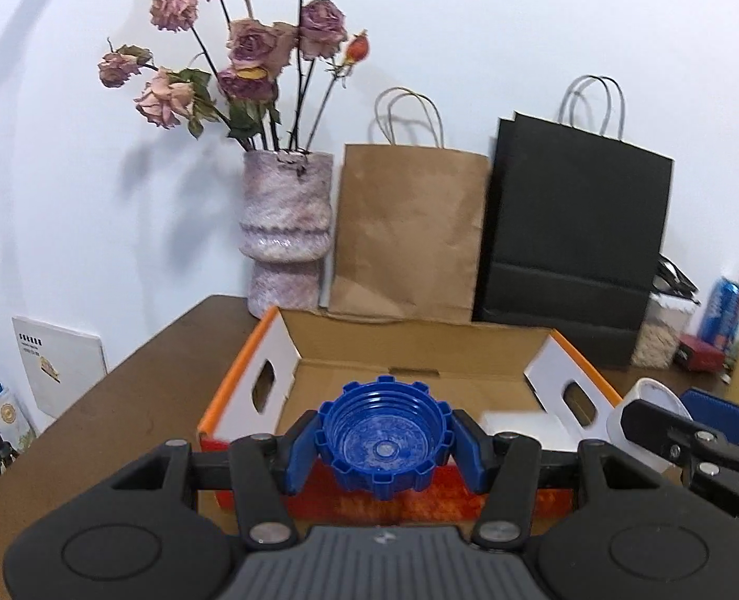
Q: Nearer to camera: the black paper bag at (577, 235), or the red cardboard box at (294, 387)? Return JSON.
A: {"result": "red cardboard box"}
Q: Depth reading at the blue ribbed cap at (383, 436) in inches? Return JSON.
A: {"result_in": 5.8}
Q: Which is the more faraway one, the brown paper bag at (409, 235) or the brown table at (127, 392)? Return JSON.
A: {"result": "brown paper bag"}
